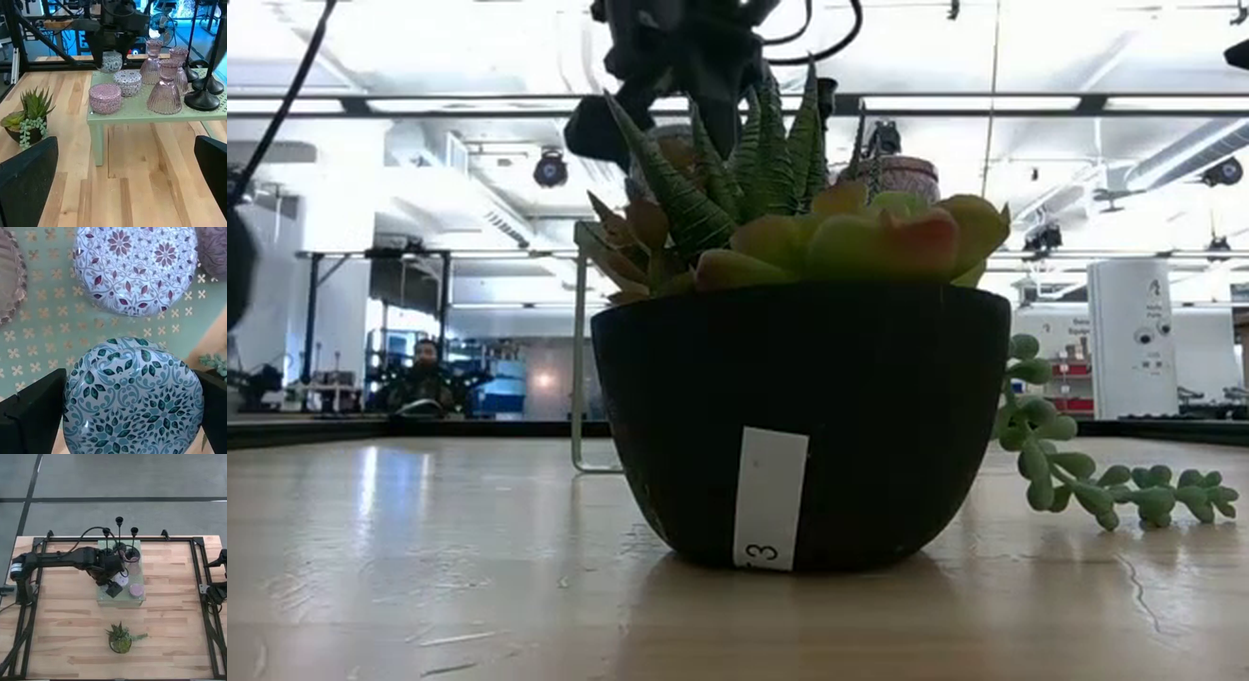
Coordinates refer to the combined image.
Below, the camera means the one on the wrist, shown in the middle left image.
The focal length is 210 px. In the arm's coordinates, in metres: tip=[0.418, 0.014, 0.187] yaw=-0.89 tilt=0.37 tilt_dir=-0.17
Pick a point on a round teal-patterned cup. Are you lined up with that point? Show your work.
Round teal-patterned cup: at (134, 397)
Spot straight below the gripper: (129, 378)
Offset right in the picture: about -0.008 m (measured parallel to the ground, though from here the point appears right of the landing spot)
Offset up in the picture: about 0.001 m
Picture right, in the arm's axes = (cos(yaw), sin(yaw)) = (cos(-0.89), sin(-0.89)) = (0.629, -0.777)
Picture up, in the arm's axes = (-sin(yaw), cos(yaw)) = (0.777, 0.629)
Move = offset right * picture right + offset up * picture up = -0.008 * (0.629, -0.777) + 0.001 * (0.777, 0.629) = (-0.004, 0.007) m
Goal = tip + move = (0.418, 0.014) + (-0.004, 0.007) = (0.414, 0.021) m
Length of the move = sqrt((-0.004)^2 + 0.007^2) = 0.008 m
Lined up (within 0.02 m)? 0.008 < 0.02, so yes
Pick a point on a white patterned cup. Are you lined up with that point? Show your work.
White patterned cup: at (135, 265)
Spot straight below the gripper: (129, 378)
Offset right in the picture: about 0.000 m
Offset up in the picture: about 0.057 m
Picture right, in the arm's axes = (cos(yaw), sin(yaw)) = (cos(-0.89), sin(-0.89)) = (0.629, -0.777)
Picture up, in the arm's axes = (-sin(yaw), cos(yaw)) = (0.777, 0.629)
Move = offset right * picture right + offset up * picture up = 0.000 * (0.629, -0.777) + 0.057 * (0.777, 0.629) = (0.044, 0.036) m
Goal = tip + move = (0.418, 0.014) + (0.044, 0.036) = (0.462, 0.050) m
Length of the move = sqrt(0.044^2 + 0.036^2) = 0.057 m
Lined up (within 0.02 m)? 0.057 >= 0.02, so no
